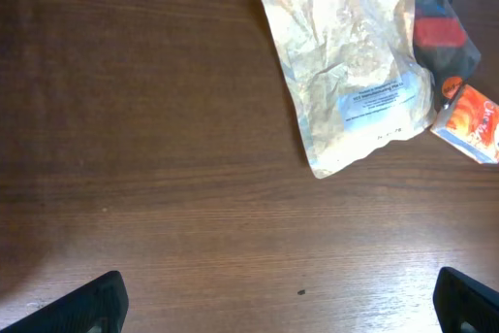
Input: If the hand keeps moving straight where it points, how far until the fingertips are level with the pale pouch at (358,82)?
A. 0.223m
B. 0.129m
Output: A
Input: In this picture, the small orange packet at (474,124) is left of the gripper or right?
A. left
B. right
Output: B
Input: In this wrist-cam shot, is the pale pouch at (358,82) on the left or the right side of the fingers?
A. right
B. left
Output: A
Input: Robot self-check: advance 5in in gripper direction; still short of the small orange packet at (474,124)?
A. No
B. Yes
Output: B
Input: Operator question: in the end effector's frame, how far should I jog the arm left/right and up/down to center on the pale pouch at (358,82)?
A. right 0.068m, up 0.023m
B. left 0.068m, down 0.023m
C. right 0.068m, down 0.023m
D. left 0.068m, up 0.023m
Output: A
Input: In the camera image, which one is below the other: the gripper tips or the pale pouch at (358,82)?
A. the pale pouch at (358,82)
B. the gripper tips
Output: B
